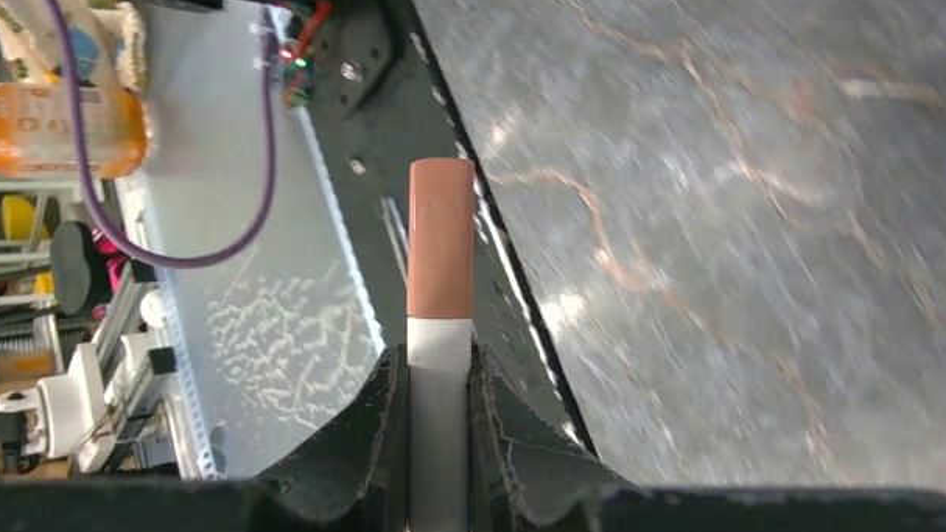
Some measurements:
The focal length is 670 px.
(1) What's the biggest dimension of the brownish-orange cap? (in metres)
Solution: 0.030
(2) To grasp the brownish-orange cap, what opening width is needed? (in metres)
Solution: 0.012
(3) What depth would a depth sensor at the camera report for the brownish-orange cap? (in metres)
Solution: 0.129
